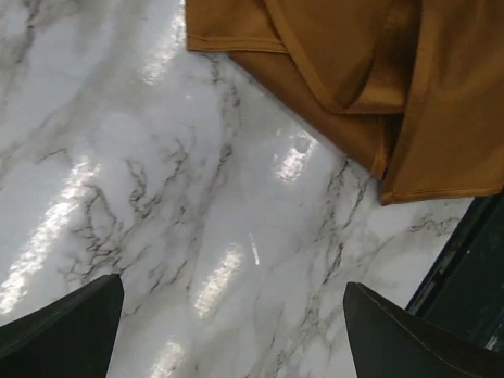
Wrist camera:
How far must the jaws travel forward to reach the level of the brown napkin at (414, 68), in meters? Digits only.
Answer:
0.135
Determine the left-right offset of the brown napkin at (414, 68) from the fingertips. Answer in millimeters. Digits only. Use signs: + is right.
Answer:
97
